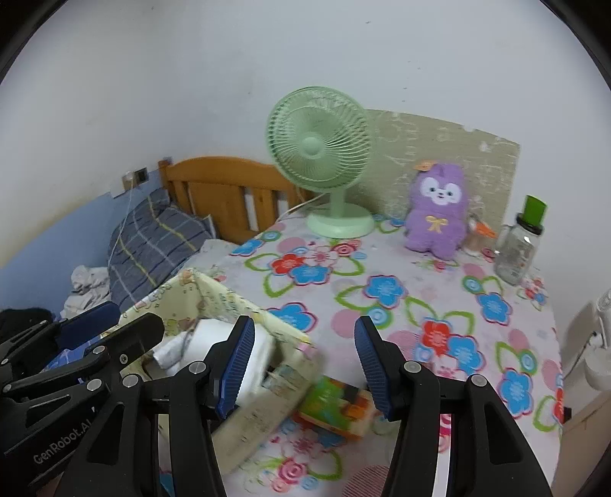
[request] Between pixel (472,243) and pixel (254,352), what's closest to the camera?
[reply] pixel (254,352)
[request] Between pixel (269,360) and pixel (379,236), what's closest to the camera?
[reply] pixel (269,360)
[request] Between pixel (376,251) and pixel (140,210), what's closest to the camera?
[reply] pixel (376,251)
